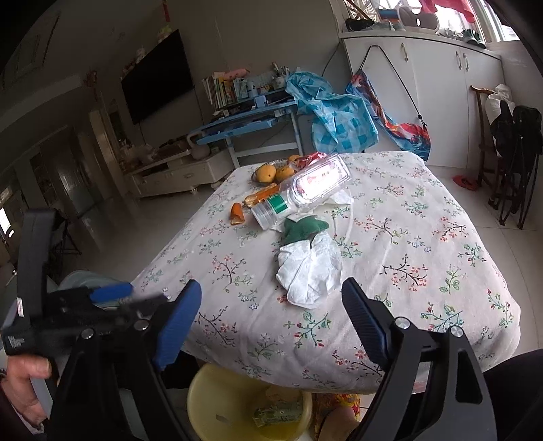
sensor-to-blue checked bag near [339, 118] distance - 1073mm
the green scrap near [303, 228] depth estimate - 269mm
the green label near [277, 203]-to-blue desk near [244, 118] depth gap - 945mm
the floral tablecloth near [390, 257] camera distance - 215mm
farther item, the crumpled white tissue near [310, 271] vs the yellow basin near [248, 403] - The yellow basin
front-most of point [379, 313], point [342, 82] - Point [379, 313]
